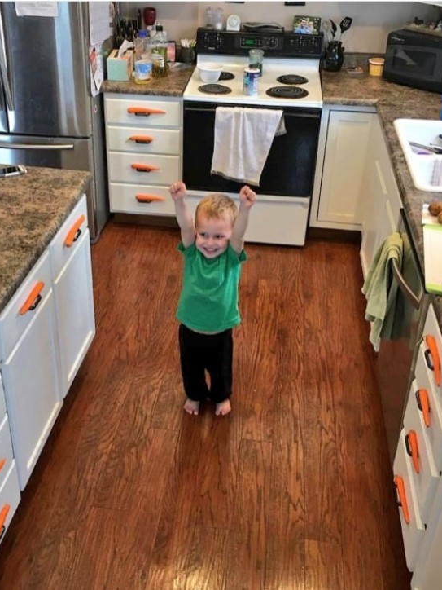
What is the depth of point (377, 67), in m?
3.62
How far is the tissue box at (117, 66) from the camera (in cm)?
353.9
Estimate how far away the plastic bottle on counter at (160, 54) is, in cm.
363.7
